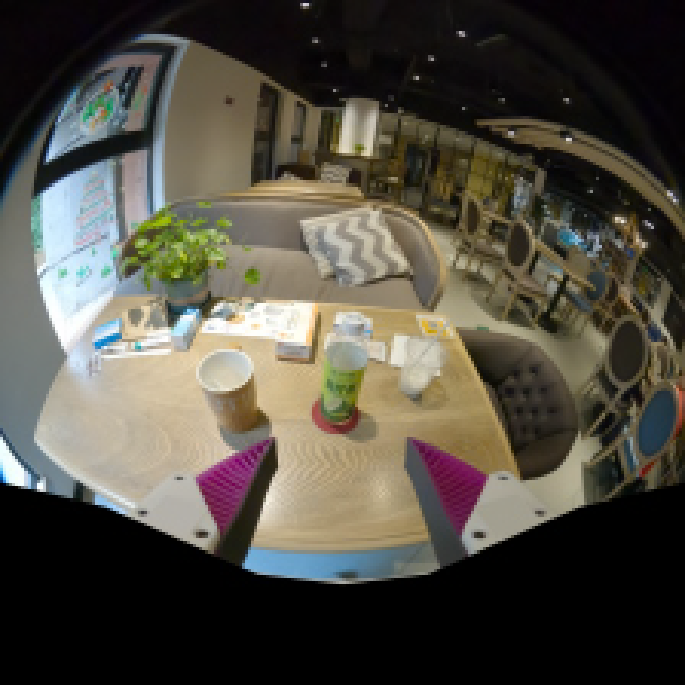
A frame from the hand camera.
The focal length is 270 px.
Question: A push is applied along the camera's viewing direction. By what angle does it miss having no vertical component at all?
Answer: ~41°

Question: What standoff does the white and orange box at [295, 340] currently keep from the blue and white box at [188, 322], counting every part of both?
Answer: ~220 millimetres

